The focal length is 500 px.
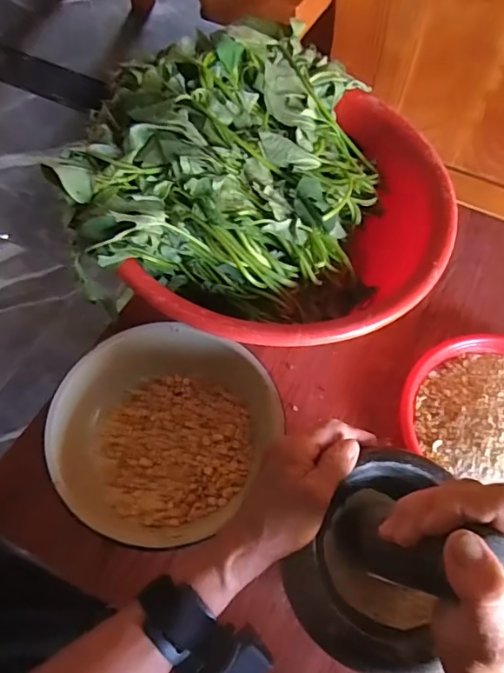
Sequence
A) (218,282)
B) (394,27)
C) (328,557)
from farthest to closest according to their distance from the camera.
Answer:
(394,27) > (218,282) > (328,557)

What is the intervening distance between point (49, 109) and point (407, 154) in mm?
1146

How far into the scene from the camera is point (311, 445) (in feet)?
1.18

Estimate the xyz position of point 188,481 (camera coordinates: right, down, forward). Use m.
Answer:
(-0.055, 0.125, 0.437)

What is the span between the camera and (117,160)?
436 millimetres

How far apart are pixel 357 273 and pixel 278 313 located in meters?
0.15

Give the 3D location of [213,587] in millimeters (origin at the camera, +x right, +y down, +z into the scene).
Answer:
(-24, 158, 319)

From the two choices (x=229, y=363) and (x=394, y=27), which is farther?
(x=394, y=27)

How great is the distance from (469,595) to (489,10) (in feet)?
2.22

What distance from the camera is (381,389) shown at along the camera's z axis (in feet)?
1.69

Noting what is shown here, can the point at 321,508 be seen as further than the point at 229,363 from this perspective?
No

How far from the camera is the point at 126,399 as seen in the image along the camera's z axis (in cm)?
47.6

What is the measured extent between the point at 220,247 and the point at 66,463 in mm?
223

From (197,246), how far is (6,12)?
4.427ft

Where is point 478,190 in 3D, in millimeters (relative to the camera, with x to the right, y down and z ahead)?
(381, -245, 850)

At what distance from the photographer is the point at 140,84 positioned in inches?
19.30

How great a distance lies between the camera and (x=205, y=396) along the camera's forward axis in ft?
1.56

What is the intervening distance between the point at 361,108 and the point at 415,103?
29.0 cm

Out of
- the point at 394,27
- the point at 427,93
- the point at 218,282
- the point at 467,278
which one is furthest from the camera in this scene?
the point at 427,93

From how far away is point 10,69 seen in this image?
4.726 feet

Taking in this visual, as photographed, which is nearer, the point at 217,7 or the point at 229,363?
the point at 229,363

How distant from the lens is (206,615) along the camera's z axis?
310 mm

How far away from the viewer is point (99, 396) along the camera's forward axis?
448mm
